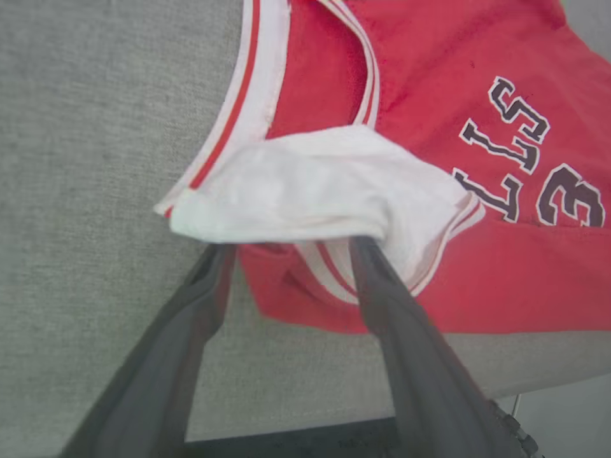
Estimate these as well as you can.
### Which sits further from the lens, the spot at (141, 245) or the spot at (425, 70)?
The spot at (425, 70) is the more distant one.

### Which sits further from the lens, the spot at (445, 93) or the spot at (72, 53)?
The spot at (445, 93) is the more distant one.

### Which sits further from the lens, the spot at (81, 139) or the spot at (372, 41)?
The spot at (372, 41) is the more distant one.

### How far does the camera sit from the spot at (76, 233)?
Around 119 mm.

